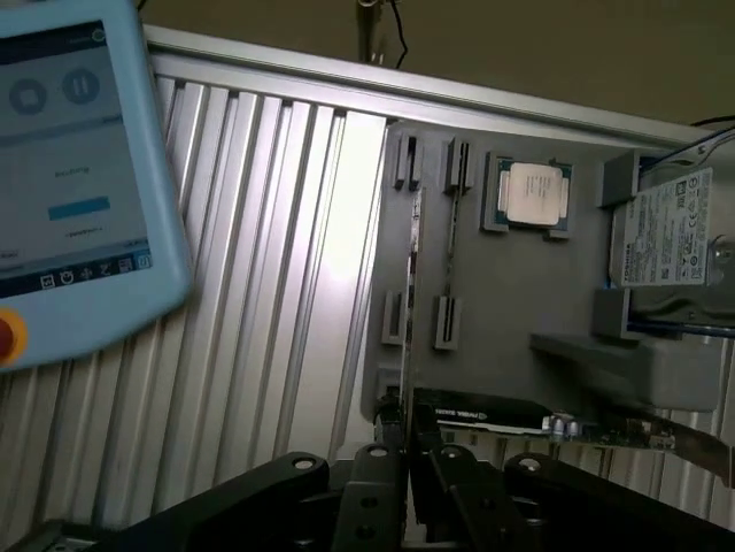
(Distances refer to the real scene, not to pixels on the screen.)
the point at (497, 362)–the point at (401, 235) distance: 4.5 inches.
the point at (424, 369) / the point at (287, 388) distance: 3.9 inches.
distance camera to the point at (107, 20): 11.2 inches.
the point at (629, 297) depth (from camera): 11.3 inches.
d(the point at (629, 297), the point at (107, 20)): 14.9 inches.
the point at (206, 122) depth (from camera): 13.0 inches.
